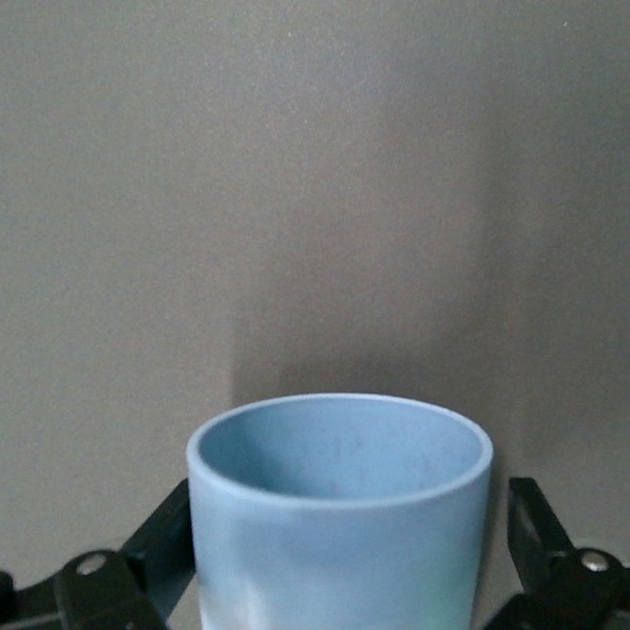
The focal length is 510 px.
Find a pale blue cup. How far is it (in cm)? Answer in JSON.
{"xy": [340, 504], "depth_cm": 10.8}
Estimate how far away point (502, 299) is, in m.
0.17
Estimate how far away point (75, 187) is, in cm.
17.9
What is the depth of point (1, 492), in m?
0.18
